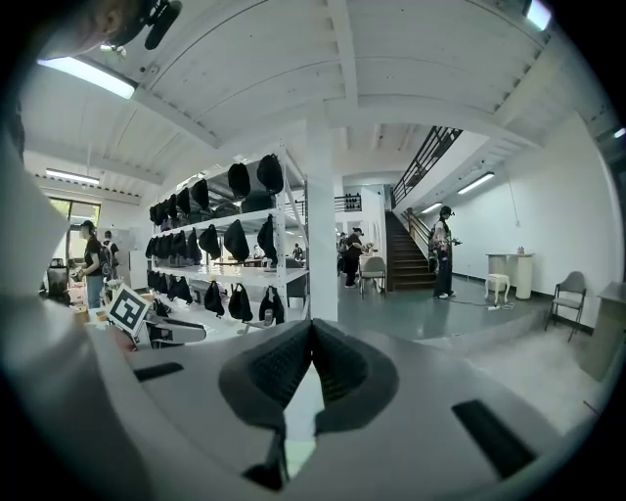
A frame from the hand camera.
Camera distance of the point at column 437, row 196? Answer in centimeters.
350 centimeters

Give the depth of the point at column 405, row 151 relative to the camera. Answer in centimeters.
491 centimeters

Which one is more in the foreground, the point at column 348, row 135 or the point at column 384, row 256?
the point at column 384, row 256

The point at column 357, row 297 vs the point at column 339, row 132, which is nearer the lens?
the point at column 357, row 297

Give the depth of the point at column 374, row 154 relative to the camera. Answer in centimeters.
520 centimeters

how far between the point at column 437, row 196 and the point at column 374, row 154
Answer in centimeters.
311 centimeters

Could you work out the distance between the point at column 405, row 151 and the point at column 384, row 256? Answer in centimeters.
531 centimeters

